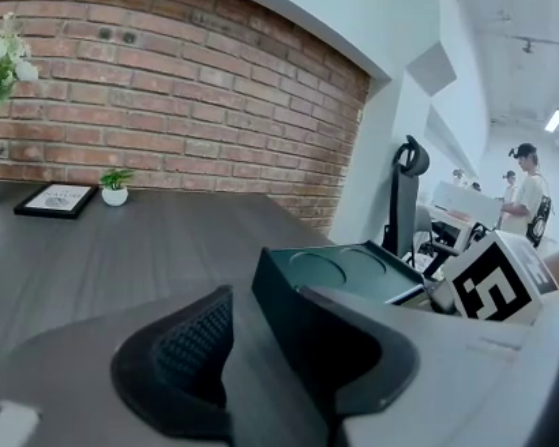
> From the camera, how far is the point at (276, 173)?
Looks like 80.8 cm.
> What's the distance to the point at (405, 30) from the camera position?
Estimated at 64.8 cm.
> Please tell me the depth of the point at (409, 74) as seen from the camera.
76.1 cm from the camera.
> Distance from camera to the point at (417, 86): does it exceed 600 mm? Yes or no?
Yes.
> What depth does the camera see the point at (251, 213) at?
I'd say 60.7 cm.
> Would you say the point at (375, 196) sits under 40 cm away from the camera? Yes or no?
No.
